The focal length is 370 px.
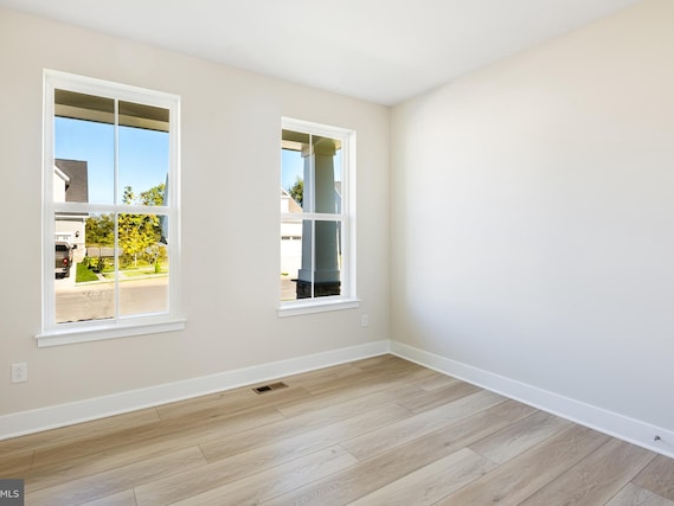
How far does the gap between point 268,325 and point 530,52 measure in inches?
114

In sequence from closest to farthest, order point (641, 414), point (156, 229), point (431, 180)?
point (641, 414) → point (156, 229) → point (431, 180)

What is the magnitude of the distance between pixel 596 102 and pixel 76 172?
3432 mm

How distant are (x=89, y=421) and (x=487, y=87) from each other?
3.80 m

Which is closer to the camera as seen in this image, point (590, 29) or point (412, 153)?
point (590, 29)

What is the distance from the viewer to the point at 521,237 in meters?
2.84

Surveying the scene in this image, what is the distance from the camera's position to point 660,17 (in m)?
2.19

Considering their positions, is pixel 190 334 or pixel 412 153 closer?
pixel 190 334

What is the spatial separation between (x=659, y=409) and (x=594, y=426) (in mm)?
376

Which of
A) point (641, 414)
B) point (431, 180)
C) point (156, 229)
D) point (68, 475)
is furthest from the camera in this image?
point (431, 180)

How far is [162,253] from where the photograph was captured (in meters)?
2.76

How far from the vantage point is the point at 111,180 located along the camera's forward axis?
2.58m

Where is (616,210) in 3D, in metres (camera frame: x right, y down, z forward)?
(1.70, -0.26, 2.36)

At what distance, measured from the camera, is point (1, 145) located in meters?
2.15

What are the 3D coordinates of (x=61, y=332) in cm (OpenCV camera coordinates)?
(-178, 51, 234)

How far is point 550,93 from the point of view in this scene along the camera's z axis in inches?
105

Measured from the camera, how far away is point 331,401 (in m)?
2.78

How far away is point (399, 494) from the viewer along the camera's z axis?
1784mm

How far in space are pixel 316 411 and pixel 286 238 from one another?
1.50 meters

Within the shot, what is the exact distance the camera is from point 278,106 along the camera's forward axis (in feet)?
10.5

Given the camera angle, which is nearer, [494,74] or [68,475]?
[68,475]

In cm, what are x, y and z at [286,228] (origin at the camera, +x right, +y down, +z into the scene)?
(-47, -23, 339)

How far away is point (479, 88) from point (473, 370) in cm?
233
